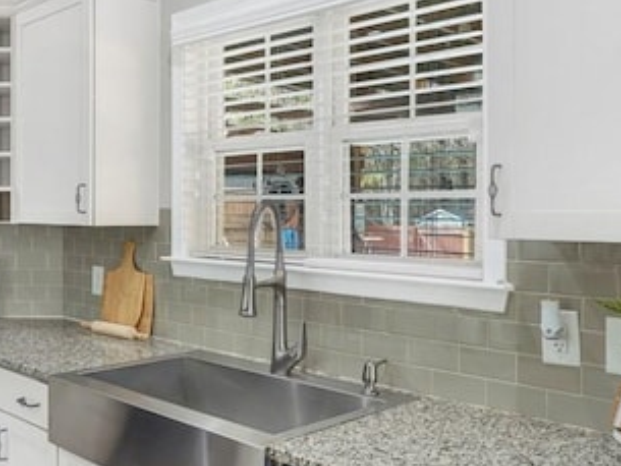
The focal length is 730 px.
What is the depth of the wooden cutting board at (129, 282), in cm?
297.1
